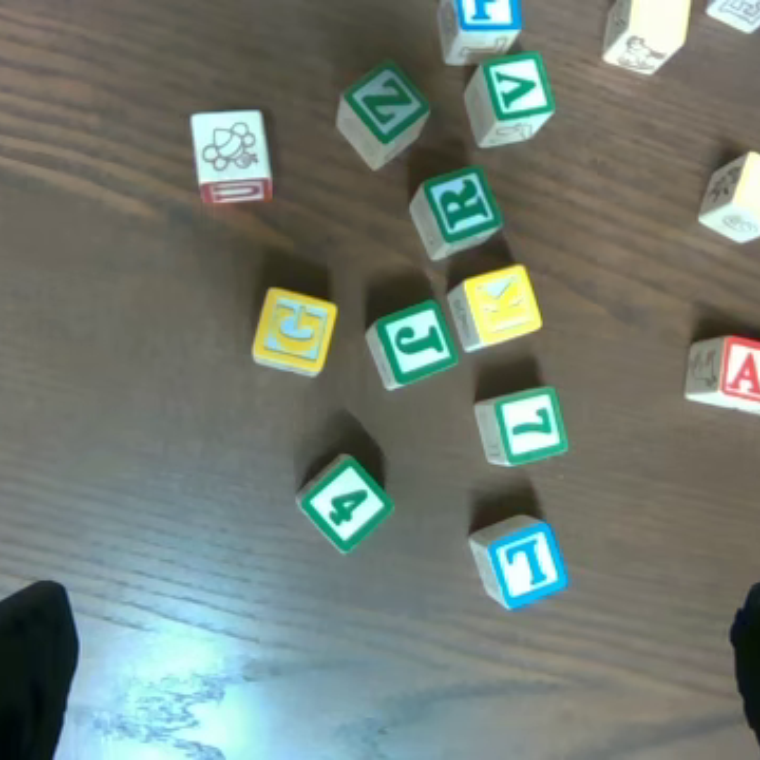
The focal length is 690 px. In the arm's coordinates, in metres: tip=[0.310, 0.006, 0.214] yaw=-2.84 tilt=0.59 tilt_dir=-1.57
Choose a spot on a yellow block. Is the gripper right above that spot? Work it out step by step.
Yellow block: pixel (298, 317)
Where the gripper would land: (305, 509)
Error right in the image ≈ -0.005 m
Error up in the image ≈ 0.080 m
Image right, in the arm's axes = (cos(yaw), sin(yaw)) = (cos(-2.84), sin(-2.84)) = (-0.955, -0.297)
Image up, in the arm's axes = (-sin(yaw), cos(yaw)) = (0.297, -0.955)
Move = error right × image right + error up × image up = -0.005 × (-0.955, -0.297) + 0.080 × (0.297, -0.955) = (0.029, -0.075) m
Target = tip + move = (0.310, 0.006) + (0.029, -0.075) = (0.339, -0.069) m
Distance to move = √(0.029² + (-0.075)²) = 0.080 m
Lined up (within 0.02 m)? 0.080 ≥ 0.02, so no
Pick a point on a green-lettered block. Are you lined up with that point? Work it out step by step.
Green-lettered block: pixel (345, 505)
Where the gripper would land: (305, 509)
Error right in the image ≈ 0.015 m
Error up in the image ≈ 0.003 m
Image right, in the arm's axes = (cos(yaw), sin(yaw)) = (cos(-2.84), sin(-2.84)) = (-0.955, -0.297)
Image up, in the arm's axes = (-sin(yaw), cos(yaw)) = (0.297, -0.955)
Move = error right × image right + error up × image up = 0.015 × (-0.955, -0.297) + 0.003 × (0.297, -0.955) = (-0.013, -0.007) m
Target = tip + move = (0.310, 0.006) + (-0.013, -0.007) = (0.297, -0.001) m
Distance to move = √((-0.013)² + (-0.007)²) = 0.015 m
Lined up (within 0.02 m)? 0.015 < 0.02, so yes
